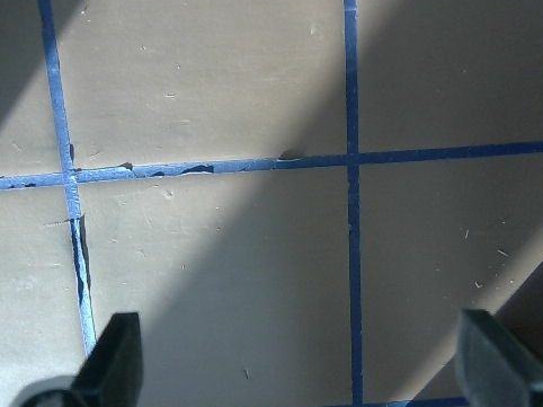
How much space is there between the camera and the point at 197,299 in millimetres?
463

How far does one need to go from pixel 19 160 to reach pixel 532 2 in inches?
17.03

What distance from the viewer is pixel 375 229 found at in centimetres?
45.5

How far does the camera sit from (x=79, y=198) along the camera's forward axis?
437 millimetres

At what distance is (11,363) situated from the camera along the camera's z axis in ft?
1.539

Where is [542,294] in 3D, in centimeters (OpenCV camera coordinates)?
(24.2, 8.1, 47.6)

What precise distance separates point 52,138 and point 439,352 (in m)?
0.386

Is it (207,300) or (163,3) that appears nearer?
(163,3)

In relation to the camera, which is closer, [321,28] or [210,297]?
[321,28]

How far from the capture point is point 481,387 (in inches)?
5.08

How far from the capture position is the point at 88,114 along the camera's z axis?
42.1cm

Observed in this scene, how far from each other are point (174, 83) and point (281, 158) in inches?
4.16

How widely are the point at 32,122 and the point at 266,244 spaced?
0.217m

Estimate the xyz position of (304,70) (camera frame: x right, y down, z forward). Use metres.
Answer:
(0.027, -0.107, 0.421)

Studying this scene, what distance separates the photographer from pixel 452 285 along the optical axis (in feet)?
1.544

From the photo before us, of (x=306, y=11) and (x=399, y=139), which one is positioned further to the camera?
(x=399, y=139)

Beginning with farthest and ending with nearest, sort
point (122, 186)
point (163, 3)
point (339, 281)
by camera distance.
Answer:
1. point (339, 281)
2. point (122, 186)
3. point (163, 3)

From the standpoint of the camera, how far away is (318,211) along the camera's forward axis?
17.67 inches

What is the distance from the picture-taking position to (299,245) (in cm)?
45.5

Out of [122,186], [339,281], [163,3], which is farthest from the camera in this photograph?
[339,281]

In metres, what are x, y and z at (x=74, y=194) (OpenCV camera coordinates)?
(-0.164, -0.008, 0.435)

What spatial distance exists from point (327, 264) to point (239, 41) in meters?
0.201

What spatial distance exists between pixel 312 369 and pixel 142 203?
0.701ft
